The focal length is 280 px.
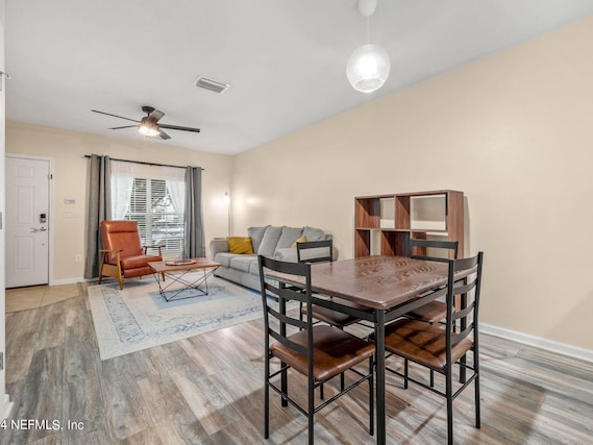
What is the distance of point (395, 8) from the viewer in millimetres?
2028

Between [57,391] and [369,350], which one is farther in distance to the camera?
[57,391]

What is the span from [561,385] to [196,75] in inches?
162

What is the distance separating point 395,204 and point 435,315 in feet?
4.68

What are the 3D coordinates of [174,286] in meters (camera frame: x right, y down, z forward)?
(-1.97, 1.03, 4.58)

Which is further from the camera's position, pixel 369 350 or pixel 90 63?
pixel 90 63

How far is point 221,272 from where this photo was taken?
501 cm

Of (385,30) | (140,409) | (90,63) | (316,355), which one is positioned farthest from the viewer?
(90,63)

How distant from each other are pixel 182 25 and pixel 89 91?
1943 millimetres

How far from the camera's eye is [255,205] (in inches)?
236

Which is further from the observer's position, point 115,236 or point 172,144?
point 172,144

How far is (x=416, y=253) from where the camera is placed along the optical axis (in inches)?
115

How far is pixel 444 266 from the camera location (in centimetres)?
210

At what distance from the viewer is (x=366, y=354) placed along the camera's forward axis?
1.41 metres

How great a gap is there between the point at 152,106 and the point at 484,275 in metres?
4.49

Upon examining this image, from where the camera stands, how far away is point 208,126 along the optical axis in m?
4.72

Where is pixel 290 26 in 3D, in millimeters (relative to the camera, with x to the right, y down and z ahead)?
(-47, -1583, 2262)

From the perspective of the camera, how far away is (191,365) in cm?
219

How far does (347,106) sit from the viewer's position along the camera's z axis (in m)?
3.86

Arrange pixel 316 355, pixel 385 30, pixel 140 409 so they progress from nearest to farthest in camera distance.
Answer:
1. pixel 316 355
2. pixel 140 409
3. pixel 385 30

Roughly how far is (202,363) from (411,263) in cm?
184

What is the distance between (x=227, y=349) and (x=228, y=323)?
58 cm

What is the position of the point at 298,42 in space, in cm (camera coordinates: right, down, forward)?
(2, -158, 245)
